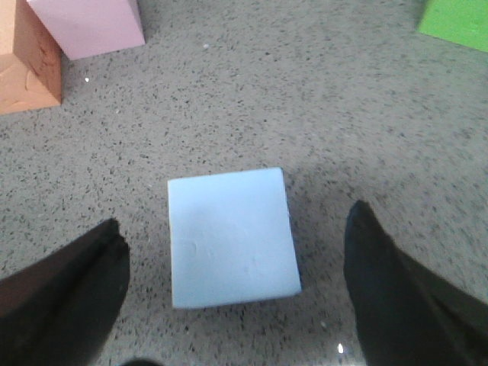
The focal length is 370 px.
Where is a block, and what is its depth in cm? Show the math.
Position in the image: (232, 251)
Edges: (222, 174), (237, 302)
Size in the image = √((237 − 222)² + (302 − 174)²) = 129 px
Actual size ≈ 6.2 cm
Distance = focal length × actual size ÷ size in the image = 370 × 6.2 ÷ 129 = 17.8 cm
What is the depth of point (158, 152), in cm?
26.2
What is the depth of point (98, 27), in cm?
26.8
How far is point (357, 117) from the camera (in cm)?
26.6
